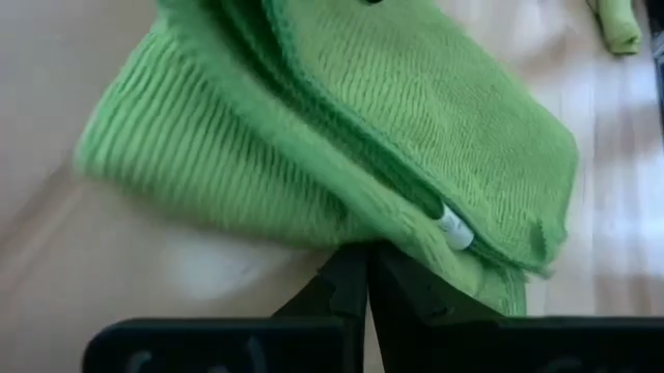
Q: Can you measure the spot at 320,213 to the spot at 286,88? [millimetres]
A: Just about 39 mm.
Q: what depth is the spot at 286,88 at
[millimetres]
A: I'd say 102 mm.
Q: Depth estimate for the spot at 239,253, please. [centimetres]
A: 10.0 cm or so.
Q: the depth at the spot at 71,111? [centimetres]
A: About 8.8 cm from the camera.
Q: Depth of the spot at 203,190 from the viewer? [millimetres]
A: It's roughly 88 mm from the lens.
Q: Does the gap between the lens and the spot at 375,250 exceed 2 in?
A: Yes.
